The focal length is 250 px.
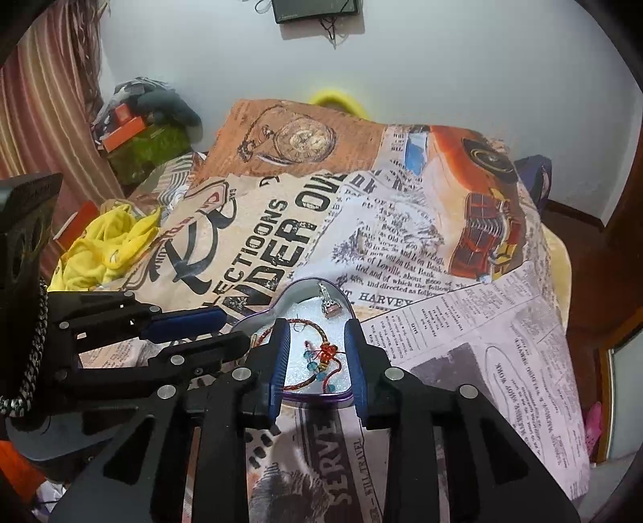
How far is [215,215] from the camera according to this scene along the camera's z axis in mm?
292

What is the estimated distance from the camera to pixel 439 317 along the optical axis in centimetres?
19.0

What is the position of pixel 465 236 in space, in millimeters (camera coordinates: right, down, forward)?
(176, -34, 249)

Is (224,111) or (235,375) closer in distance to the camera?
(235,375)

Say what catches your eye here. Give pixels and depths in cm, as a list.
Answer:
- heart-shaped purple tin (317, 396): 13.8 cm
- newspaper-print cloth (474, 334): 16.9 cm

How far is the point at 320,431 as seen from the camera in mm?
145

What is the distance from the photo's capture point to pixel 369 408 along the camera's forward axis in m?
0.07

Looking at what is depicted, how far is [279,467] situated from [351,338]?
0.11m

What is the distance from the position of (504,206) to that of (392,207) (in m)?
0.24

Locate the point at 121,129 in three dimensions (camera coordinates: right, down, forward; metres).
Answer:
(-1.102, -0.783, 0.934)

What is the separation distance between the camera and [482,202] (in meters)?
0.34

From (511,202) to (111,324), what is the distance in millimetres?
555

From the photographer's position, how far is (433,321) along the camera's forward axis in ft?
0.62

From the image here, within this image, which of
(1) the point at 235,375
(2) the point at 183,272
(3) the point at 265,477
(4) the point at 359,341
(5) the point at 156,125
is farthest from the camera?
(5) the point at 156,125

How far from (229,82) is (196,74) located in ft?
0.84

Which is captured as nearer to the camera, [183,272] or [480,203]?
[183,272]

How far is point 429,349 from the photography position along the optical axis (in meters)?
0.17

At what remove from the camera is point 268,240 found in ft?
0.89
